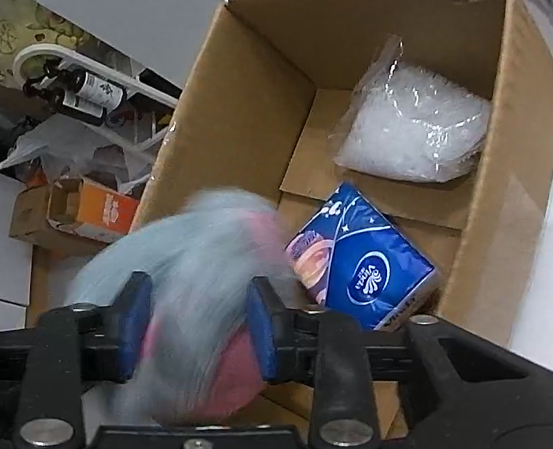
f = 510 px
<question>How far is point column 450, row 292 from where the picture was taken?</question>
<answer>14.6 centimetres</answer>
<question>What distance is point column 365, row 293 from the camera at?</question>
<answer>22.9 centimetres</answer>
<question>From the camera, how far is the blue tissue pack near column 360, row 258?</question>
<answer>23.7 centimetres</answer>
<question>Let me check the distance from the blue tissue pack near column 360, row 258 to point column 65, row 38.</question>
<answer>92.4 centimetres</answer>
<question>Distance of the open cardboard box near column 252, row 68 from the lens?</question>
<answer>27.2 centimetres</answer>
